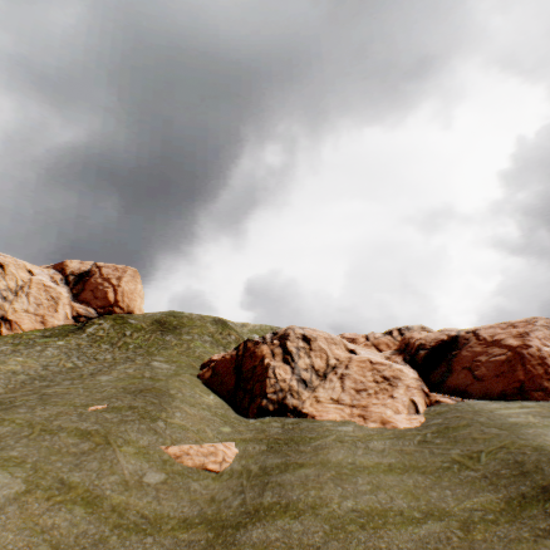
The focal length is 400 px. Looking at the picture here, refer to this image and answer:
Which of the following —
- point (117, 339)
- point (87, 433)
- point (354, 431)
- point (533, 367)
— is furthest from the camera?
point (117, 339)

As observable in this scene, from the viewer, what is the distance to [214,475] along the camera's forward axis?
47.8ft

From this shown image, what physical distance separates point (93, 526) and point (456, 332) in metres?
23.9

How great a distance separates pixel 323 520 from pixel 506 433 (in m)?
8.36

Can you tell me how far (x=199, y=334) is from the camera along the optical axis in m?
43.9

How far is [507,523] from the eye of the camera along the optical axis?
9039mm

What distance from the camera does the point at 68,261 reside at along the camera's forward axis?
54.2 m

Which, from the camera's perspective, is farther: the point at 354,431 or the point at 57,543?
the point at 354,431

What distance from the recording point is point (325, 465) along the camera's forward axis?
1364 cm

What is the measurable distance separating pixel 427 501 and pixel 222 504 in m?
5.88

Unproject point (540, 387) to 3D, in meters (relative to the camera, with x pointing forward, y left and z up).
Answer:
(20.03, -13.37, -5.75)

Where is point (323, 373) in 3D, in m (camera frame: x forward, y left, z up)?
(25.33, -3.07, -6.37)

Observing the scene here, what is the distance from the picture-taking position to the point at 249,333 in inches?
1968

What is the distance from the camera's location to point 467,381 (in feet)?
74.7

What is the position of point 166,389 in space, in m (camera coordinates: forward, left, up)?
(23.43, 6.34, -6.83)

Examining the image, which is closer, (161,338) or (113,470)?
(113,470)

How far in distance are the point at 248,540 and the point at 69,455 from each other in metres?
8.41

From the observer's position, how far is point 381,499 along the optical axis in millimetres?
11068

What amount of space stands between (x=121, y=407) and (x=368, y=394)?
1307 centimetres

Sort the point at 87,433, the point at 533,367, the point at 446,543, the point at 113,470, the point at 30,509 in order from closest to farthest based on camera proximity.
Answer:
the point at 446,543, the point at 30,509, the point at 113,470, the point at 87,433, the point at 533,367

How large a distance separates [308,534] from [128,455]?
833 centimetres

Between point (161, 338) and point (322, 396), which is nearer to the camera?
point (322, 396)

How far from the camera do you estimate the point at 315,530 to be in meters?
9.64
